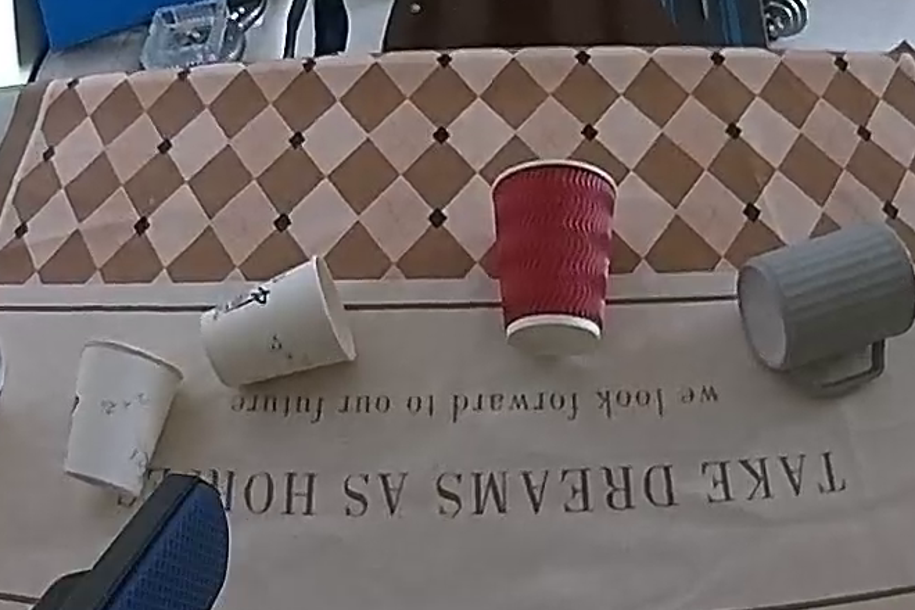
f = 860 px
Prompt: To tow the grey mug farther from the red ribbed paper cup, which way should the robot drag it, left or right?
1. left
2. right
Response: 2. right

Prompt: If the red ribbed paper cup rolls and bumps the grey mug, does the grey mug get pushed right or left as the camera sees it?
1. right
2. left
Response: 1. right

